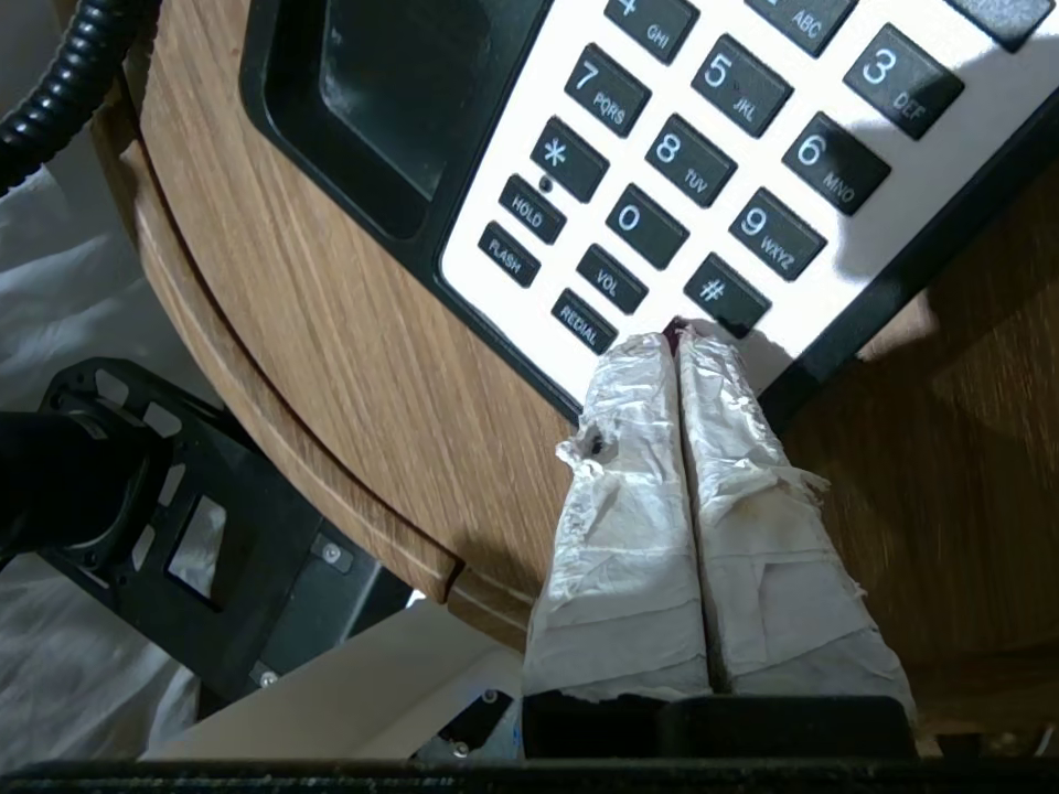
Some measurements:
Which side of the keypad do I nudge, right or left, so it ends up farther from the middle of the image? left
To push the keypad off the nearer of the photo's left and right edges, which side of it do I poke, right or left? left
